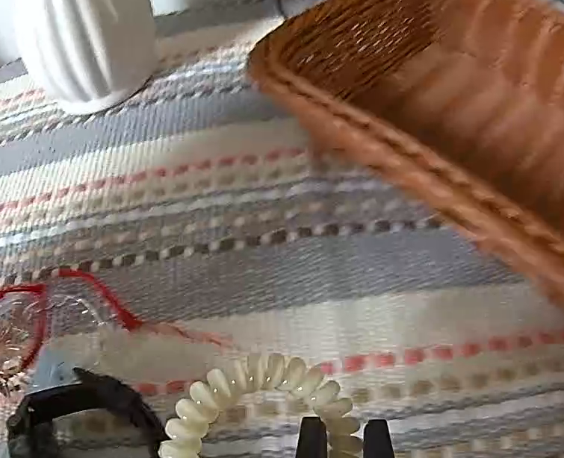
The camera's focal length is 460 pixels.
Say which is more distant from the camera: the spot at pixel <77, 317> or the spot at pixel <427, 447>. the spot at pixel <77, 317>
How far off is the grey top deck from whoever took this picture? grey top deck not found
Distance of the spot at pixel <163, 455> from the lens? 11.3 centimetres
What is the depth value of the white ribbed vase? 23.7 centimetres
